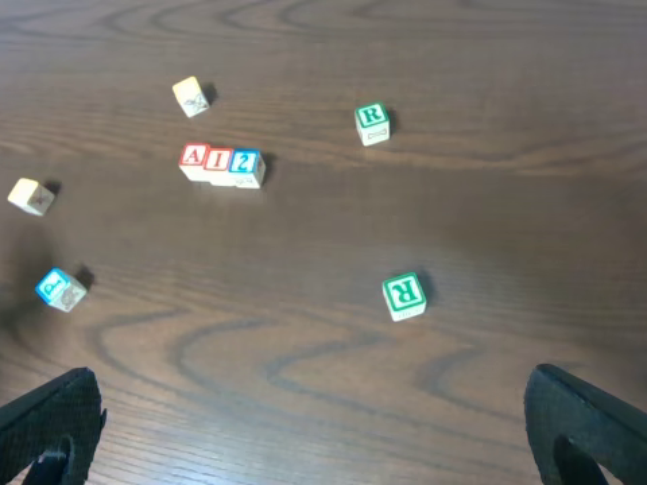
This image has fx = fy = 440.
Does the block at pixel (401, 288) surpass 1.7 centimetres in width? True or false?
true
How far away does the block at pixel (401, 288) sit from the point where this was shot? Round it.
15 inches
